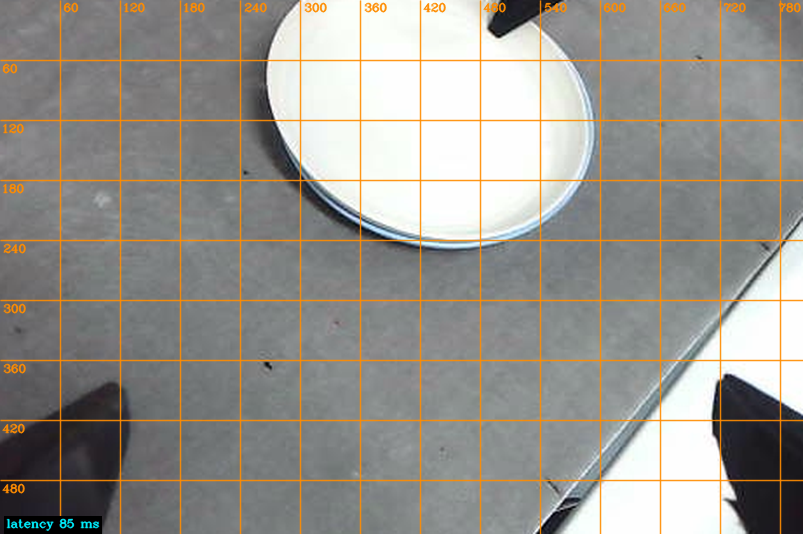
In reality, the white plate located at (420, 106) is 21.2 cm wide.
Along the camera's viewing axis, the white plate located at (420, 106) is 50.9 cm out.
